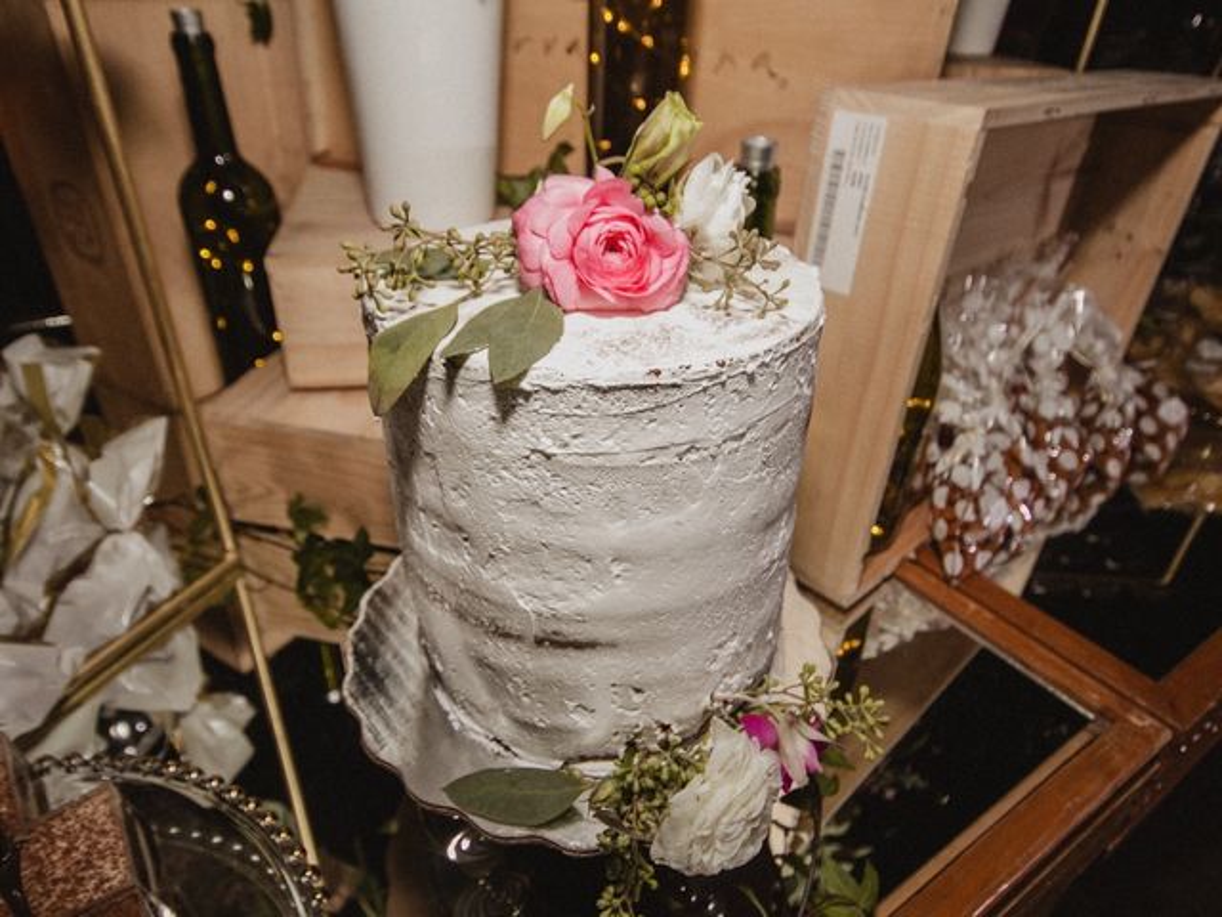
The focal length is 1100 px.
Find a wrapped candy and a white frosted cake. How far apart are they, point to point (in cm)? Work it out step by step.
Wrapped candy: at (1032, 413), depth ≈ 57.7 cm
White frosted cake: at (606, 518), depth ≈ 34.7 cm
Offset across the image ≈ 22.6 cm
Depth offset = 57.7 − 34.7 = 23.0 cm
Total distance = √(offset across the image² + depth offset²) = √(22.6² + 23.0²) = 32.2 cm
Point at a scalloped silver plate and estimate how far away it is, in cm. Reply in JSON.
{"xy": [424, 717], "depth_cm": 42.3}
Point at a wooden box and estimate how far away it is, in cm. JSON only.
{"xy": [321, 281], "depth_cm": 52.6}
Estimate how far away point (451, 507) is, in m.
0.362
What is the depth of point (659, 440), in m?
0.337
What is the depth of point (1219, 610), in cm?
50.2
